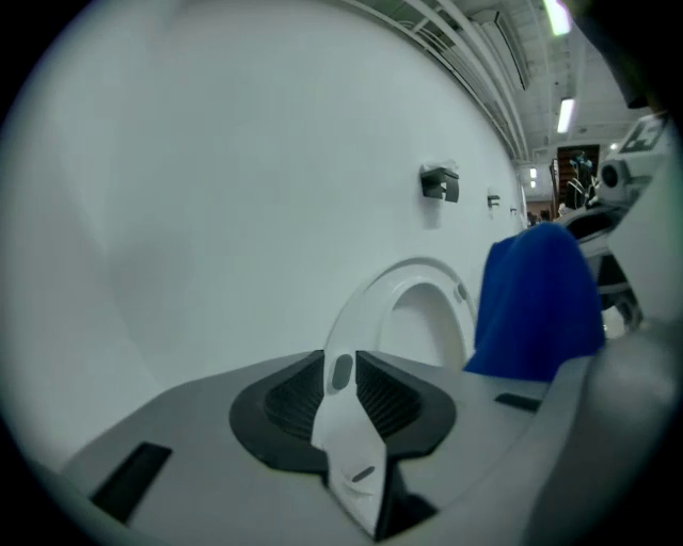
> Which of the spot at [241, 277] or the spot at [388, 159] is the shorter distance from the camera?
the spot at [241, 277]
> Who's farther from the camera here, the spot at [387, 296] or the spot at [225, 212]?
the spot at [225, 212]
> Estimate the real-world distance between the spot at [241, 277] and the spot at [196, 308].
13.6 cm
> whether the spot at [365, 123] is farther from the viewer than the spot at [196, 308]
yes
